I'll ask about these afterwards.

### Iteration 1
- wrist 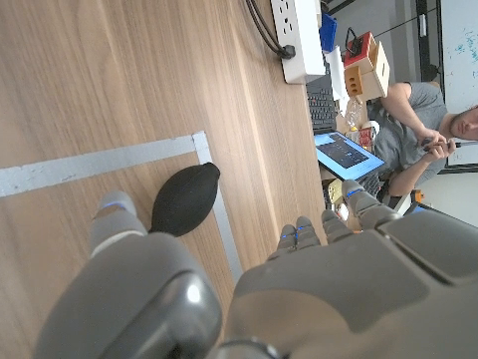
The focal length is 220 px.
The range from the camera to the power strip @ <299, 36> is 36 centimetres.
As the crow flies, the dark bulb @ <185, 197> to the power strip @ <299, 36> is 31 centimetres.

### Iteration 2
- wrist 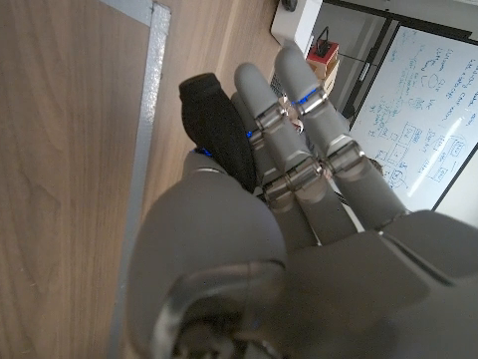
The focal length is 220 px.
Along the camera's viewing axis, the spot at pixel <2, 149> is 16 centimetres out.

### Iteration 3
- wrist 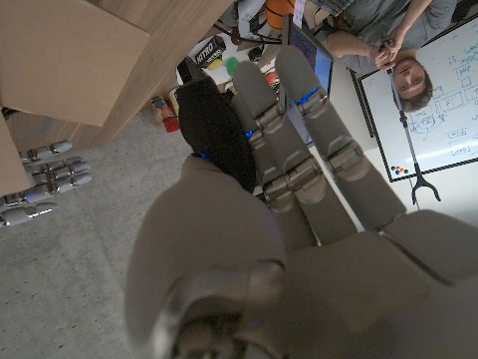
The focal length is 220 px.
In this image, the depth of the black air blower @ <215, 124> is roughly 10 centimetres.

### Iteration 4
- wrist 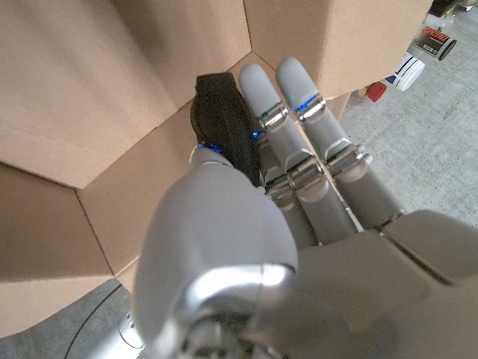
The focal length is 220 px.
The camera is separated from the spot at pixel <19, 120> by 22 centimetres.
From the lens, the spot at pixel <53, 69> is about 21 centimetres away.
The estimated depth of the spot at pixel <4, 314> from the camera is 19 centimetres.
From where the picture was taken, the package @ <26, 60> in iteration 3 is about 25 centimetres away.

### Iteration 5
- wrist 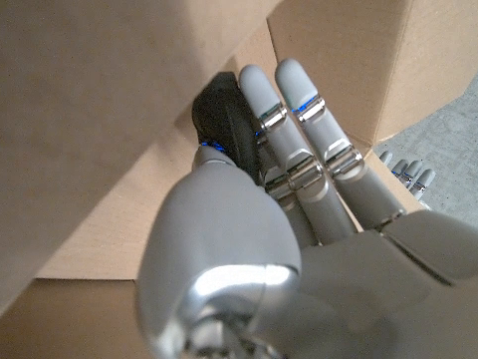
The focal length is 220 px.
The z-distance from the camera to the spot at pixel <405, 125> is 23 centimetres.
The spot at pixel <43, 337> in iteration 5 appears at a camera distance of 17 centimetres.
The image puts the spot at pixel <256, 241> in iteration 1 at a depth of 34 centimetres.

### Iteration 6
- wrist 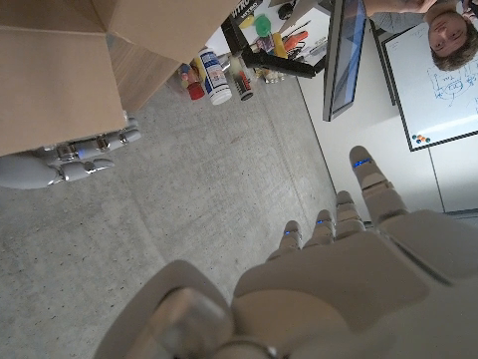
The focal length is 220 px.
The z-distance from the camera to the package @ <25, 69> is 24 centimetres.
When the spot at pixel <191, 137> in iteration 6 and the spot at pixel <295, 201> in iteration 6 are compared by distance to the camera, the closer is the spot at pixel <191, 137> in iteration 6.
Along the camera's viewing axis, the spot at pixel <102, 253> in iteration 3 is 91 centimetres out.
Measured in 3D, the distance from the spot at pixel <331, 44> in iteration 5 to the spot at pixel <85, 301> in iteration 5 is 31 centimetres.
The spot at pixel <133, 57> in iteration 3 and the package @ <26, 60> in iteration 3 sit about 10 centimetres from each other.
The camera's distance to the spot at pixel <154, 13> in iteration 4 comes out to 23 centimetres.
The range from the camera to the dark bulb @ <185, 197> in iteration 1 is 22 centimetres.
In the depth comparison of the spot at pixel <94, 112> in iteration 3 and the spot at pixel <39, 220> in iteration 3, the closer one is the spot at pixel <94, 112> in iteration 3.
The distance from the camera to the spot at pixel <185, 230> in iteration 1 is 23 centimetres.
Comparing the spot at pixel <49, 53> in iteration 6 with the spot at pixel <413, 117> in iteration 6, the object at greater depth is the spot at pixel <413, 117> in iteration 6.
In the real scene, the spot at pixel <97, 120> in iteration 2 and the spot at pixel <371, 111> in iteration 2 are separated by 186 centimetres, point to point.
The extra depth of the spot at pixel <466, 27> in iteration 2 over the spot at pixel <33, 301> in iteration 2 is 111 centimetres.
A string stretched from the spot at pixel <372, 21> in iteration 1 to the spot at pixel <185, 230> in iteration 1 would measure 205 centimetres.
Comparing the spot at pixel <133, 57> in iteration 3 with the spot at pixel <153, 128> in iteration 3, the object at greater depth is the spot at pixel <153, 128> in iteration 3.
